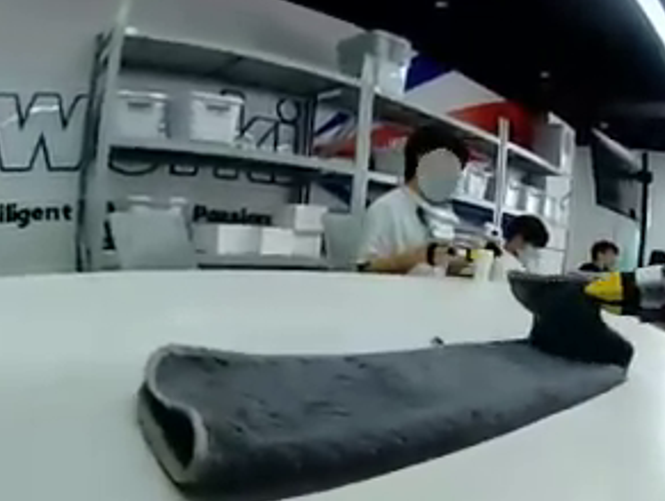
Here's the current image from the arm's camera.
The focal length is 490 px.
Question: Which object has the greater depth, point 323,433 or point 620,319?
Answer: point 620,319

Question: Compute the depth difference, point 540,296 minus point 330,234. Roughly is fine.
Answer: about -1449 millimetres

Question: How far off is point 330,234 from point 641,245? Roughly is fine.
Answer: about 1502 millimetres

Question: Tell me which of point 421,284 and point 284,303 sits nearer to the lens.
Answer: point 284,303

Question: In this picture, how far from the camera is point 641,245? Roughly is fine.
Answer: about 2001 millimetres

